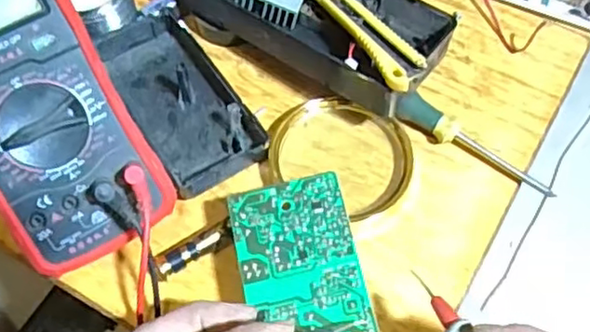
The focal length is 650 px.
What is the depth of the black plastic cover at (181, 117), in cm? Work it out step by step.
Opposite edges: (136, 17), (232, 176)
Physical size ≈ 11.9 cm
Size in the image = √((232 - 136)² + (176 - 17)²) = 186 px
Distance from the camera = focal length × physical size / size in the image = 650 × 11.9 / 186 = 41.6 cm
